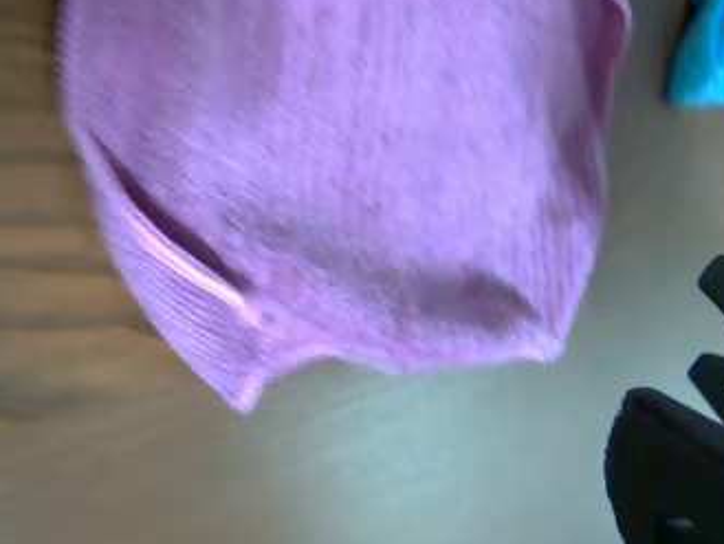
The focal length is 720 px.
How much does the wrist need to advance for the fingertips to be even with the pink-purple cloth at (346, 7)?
165 millimeters
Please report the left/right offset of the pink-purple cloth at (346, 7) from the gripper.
right 26 millimeters
